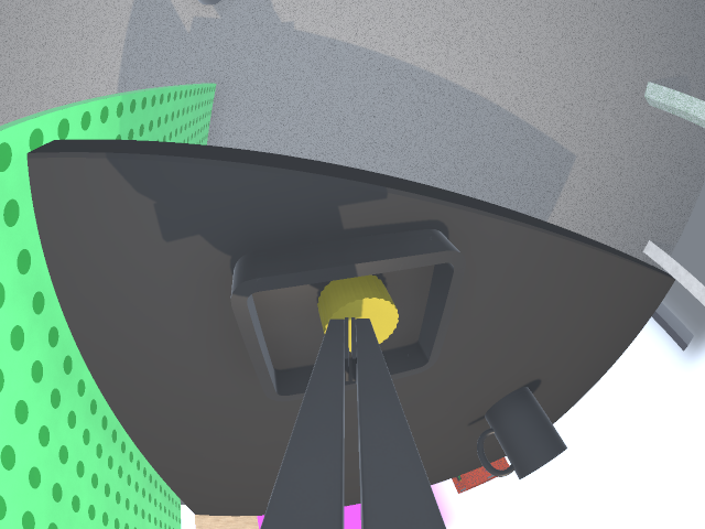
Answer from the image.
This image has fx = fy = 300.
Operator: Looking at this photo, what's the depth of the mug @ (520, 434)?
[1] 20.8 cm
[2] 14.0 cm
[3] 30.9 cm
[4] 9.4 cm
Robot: 3
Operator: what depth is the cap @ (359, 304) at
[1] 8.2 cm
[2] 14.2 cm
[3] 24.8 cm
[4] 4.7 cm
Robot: 2
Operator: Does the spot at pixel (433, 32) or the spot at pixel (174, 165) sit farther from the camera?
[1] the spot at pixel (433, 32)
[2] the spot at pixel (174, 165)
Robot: 1
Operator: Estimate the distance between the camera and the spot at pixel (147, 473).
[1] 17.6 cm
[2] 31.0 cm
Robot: 2
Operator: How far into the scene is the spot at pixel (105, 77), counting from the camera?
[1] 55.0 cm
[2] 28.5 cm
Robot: 1
